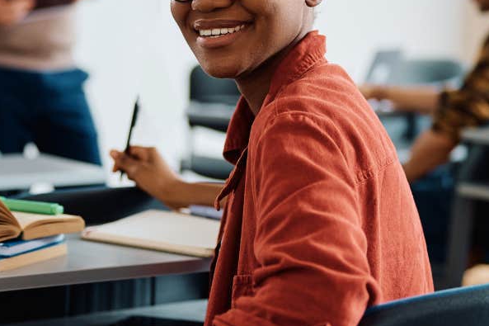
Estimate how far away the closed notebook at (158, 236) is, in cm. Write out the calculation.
Edge pixels: (85, 228), (215, 248)
Physical size ≈ 22.0 cm
Apparent size = √((215 − 85)² + (248 − 228)²) = 132 px
Focal length ≈ 980 px
Distance from the camera = focal length × physical size ÷ apparent size = 980 × 22.0 ÷ 132 = 163.3 cm
